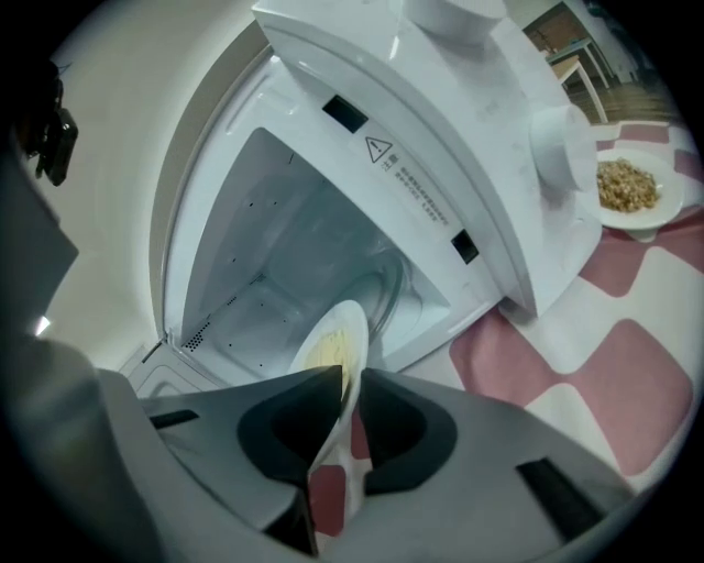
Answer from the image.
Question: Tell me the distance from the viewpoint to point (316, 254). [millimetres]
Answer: 359 mm.

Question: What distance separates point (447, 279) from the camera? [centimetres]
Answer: 10.0 cm.

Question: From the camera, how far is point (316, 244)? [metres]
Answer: 0.348 m.

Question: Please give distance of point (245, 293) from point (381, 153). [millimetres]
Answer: 350 mm.

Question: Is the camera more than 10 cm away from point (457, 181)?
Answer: No.

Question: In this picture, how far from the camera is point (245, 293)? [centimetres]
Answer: 31.1 cm.

